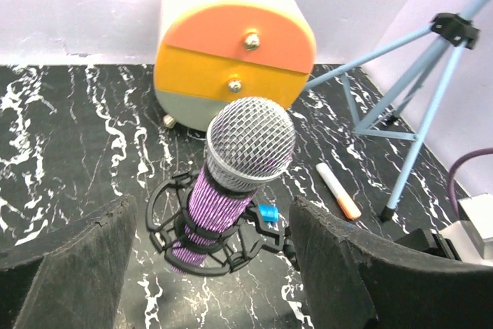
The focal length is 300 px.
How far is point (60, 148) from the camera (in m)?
0.459
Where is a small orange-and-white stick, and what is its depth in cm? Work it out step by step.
Position in the image: (349, 206)
Endpoints: (319, 163), (356, 218)
Apparent span = sqrt((356 - 319)^2 + (218 - 163)^2) = 66 px
Physical span: about 11.9 cm
Distance from the camera = focal length * physical span / apparent span = 300 * 11.9 / 66 = 54.1 cm
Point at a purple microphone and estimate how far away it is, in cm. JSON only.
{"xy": [249, 134], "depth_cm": 15.8}
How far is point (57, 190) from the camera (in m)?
0.420
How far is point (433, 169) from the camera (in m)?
0.687
